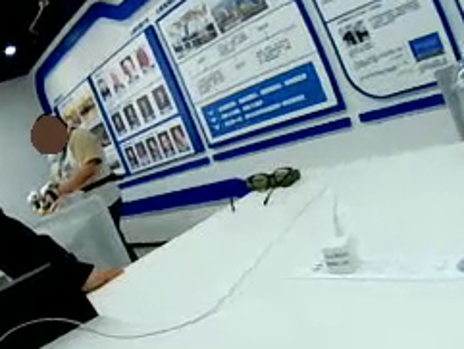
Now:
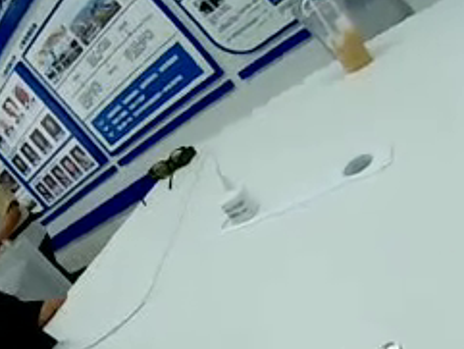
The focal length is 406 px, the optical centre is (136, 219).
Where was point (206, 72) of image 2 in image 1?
[329, 101]
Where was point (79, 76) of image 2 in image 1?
[205, 60]
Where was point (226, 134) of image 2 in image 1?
[338, 172]
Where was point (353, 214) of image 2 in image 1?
[458, 316]
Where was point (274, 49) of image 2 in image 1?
[402, 104]
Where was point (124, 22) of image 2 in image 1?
[266, 23]
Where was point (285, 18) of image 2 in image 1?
[424, 78]
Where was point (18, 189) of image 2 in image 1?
[107, 146]
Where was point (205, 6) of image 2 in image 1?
[349, 37]
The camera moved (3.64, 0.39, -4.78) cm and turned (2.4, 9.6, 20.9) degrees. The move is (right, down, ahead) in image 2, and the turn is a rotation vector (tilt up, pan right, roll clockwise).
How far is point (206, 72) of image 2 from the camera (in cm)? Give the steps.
Same point in image 1: (329, 101)
Lens distortion: too large to triangulate
Estimated depth ≈ 229.0 cm
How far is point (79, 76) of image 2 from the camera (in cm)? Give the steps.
Same point in image 1: (205, 60)
Lens distortion: too large to triangulate
Estimated depth ≈ 276.0 cm
